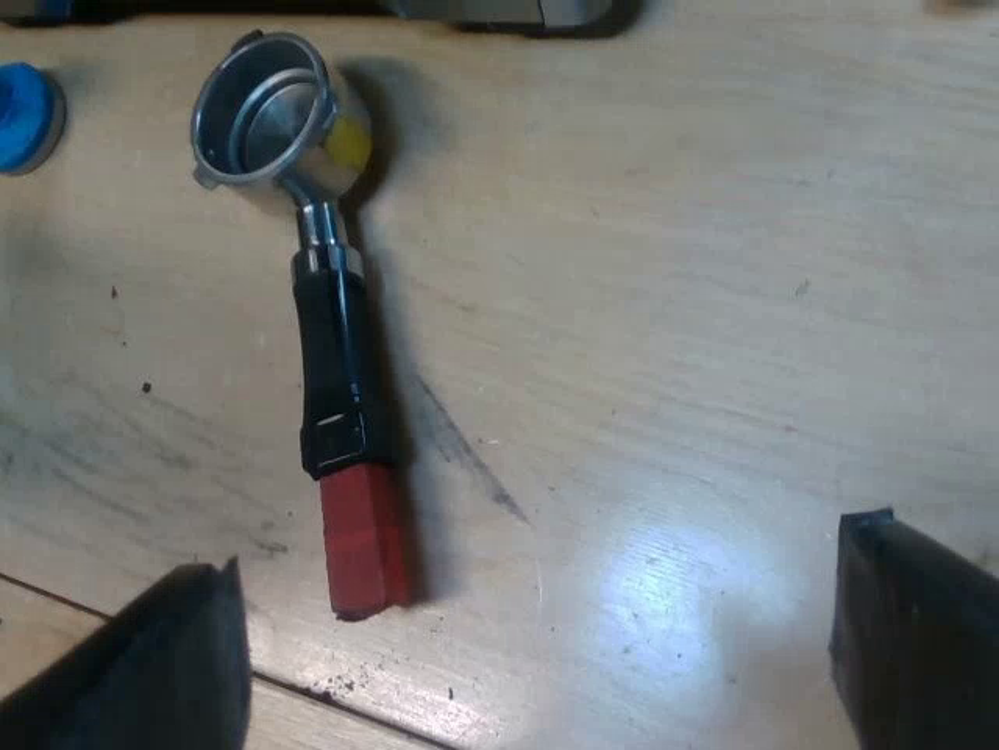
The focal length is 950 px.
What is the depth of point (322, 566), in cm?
34.1
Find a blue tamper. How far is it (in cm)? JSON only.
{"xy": [24, 117], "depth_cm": 41.8}
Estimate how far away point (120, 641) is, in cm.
8.4
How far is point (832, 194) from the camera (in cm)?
30.2
